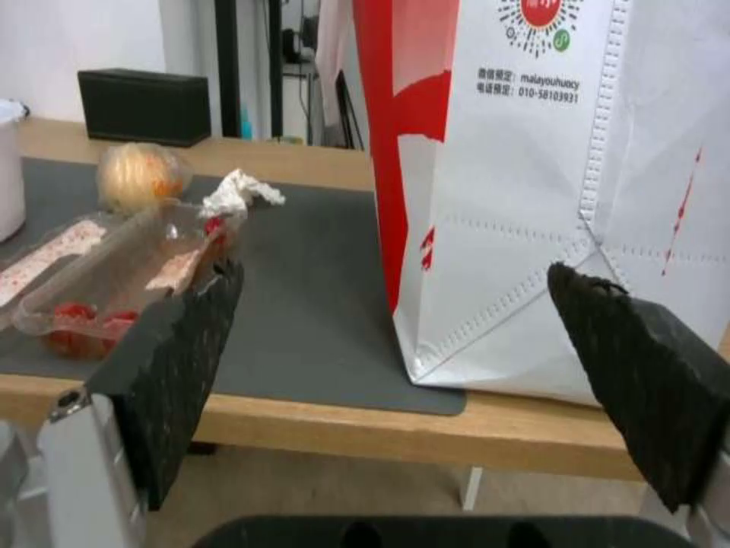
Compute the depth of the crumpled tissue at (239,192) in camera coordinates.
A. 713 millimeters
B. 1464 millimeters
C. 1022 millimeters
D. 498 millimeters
D
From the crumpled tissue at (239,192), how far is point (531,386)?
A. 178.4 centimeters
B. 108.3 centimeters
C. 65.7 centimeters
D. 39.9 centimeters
D
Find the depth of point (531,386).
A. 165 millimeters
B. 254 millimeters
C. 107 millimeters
B
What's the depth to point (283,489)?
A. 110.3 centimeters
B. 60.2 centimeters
A
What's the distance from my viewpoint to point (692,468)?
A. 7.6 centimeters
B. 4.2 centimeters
A
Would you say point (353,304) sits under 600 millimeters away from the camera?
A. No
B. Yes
B
